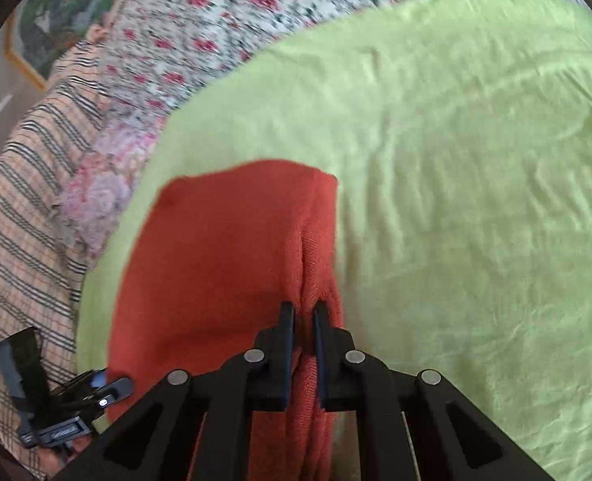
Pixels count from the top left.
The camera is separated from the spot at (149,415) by 4.8cm.
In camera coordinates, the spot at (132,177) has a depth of 53.7cm.
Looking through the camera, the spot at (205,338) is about 14.1cm away.
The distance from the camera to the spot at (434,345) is 9.1cm.
